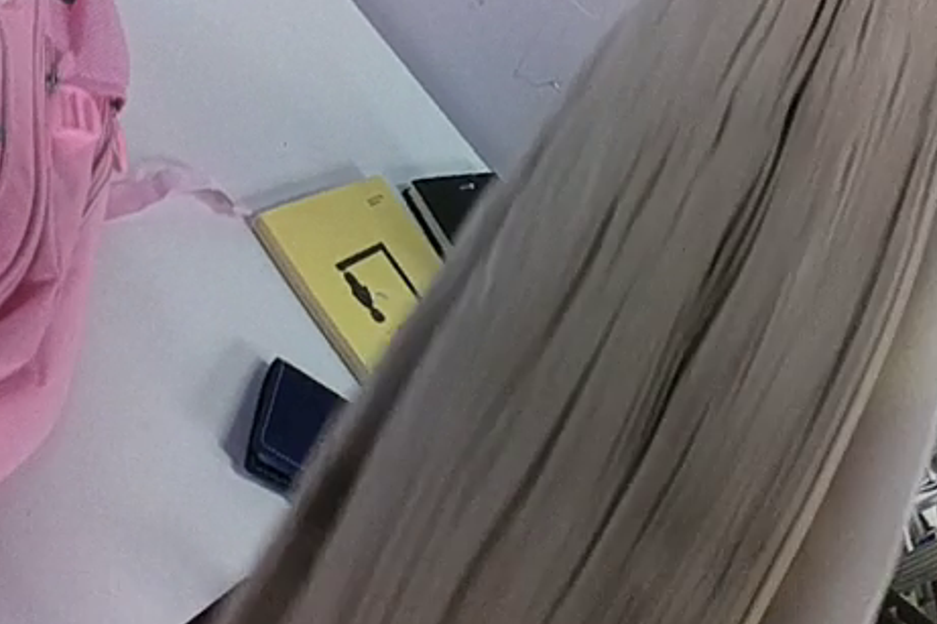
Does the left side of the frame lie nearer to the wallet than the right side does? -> yes
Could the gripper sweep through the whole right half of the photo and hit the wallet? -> no
